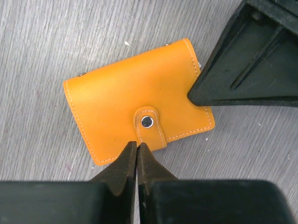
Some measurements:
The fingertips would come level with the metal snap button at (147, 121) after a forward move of 24 millimetres.
